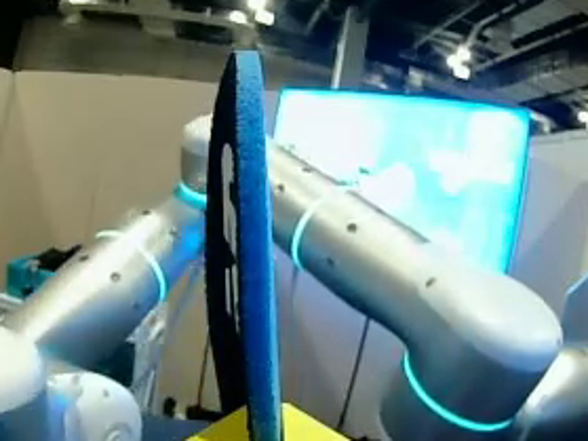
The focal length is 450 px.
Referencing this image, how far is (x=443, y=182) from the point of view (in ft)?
5.141

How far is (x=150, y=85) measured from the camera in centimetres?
233.2

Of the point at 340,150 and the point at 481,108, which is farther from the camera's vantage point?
the point at 340,150

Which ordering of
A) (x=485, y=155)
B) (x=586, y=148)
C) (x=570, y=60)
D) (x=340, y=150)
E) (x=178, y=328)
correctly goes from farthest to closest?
(x=570, y=60)
(x=586, y=148)
(x=178, y=328)
(x=340, y=150)
(x=485, y=155)

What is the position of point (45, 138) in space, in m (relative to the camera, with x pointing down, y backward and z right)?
(-0.508, -2.354, -1.486)

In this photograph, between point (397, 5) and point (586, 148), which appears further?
point (397, 5)

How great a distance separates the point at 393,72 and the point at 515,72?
5.907 feet

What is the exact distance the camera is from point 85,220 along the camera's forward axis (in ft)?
7.721

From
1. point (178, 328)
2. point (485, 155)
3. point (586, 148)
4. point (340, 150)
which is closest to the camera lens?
point (485, 155)

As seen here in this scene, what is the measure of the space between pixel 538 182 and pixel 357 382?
1.604 meters

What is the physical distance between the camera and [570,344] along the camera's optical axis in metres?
0.411

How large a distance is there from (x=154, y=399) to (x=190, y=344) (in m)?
0.396

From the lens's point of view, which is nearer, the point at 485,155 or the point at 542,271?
the point at 485,155

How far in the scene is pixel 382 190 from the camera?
1.686 metres

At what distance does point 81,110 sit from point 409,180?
6.192ft

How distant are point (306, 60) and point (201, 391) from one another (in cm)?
488.1

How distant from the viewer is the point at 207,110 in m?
2.320

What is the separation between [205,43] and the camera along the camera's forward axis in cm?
570.0

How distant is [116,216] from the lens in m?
2.348

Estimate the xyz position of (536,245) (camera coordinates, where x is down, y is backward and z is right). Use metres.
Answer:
(0.142, -2.430, 1.478)

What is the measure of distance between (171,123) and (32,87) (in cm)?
100.4

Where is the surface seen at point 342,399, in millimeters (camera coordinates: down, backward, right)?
(988, -2320, 276)

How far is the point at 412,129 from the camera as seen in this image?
5.335 feet
